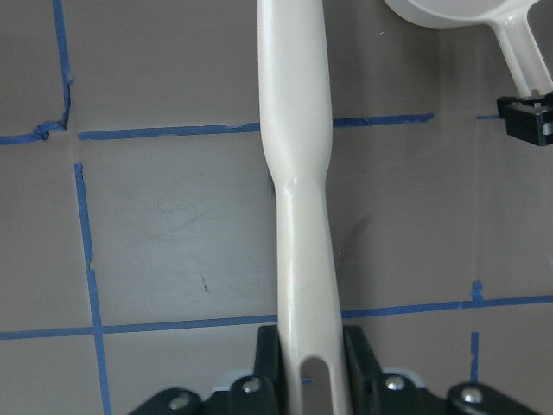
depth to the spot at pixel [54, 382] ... 507 mm.
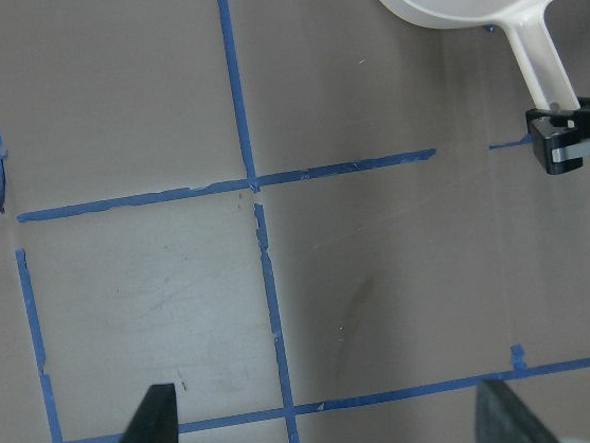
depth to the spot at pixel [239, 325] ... 498 mm.
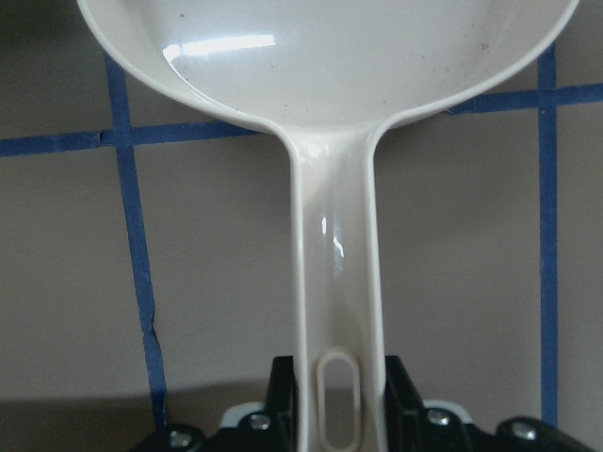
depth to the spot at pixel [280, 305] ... 257 mm.
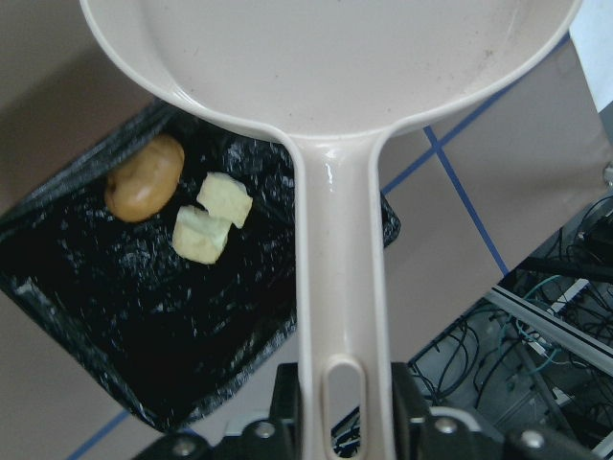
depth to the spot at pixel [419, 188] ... 547 mm.
